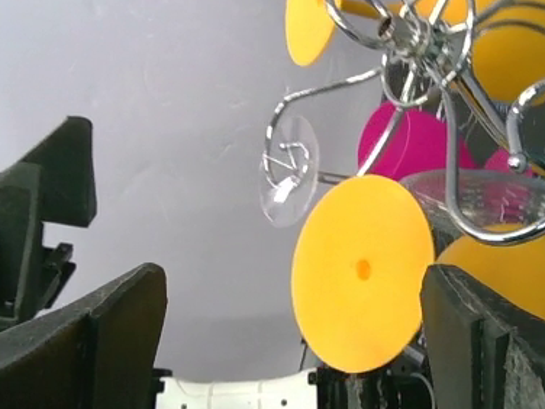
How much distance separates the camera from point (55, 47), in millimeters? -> It's 719 mm away.
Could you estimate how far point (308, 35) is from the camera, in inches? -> Around 12.7 in.
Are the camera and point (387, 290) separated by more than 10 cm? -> Yes.
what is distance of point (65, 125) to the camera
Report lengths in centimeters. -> Roughly 35.5 cm from the viewpoint.
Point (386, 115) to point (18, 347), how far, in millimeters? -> Looks like 492 mm.
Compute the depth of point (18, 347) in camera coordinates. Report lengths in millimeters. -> The depth is 90 mm.
